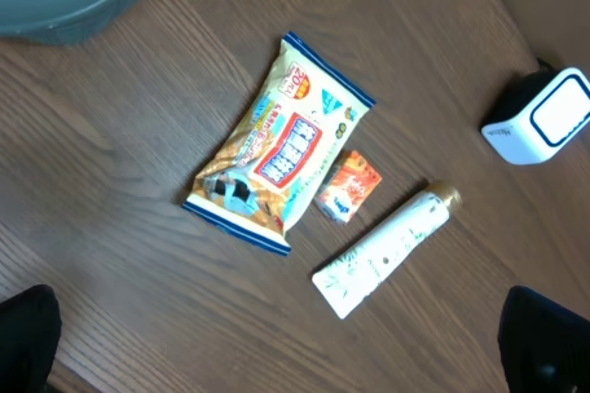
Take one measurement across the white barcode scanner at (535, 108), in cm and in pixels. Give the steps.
Actual size ≈ 10.4 cm
Edge pixels: (514, 85), (567, 141)
Size in pixels = √((567 − 514)² + (141 − 85)²) = 77 px
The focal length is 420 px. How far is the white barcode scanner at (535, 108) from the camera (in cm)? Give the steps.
Distance from the camera = focal length × actual size / size in pixels = 420 × 10.4 / 77 = 56.7 cm
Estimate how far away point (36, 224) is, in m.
0.400
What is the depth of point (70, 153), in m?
0.408
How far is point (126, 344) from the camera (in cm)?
43.4
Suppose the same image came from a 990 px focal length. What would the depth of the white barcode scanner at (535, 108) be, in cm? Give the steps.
Distance from the camera = focal length × actual size / size in pixels = 990 × 10.4 / 77 = 133.7 cm
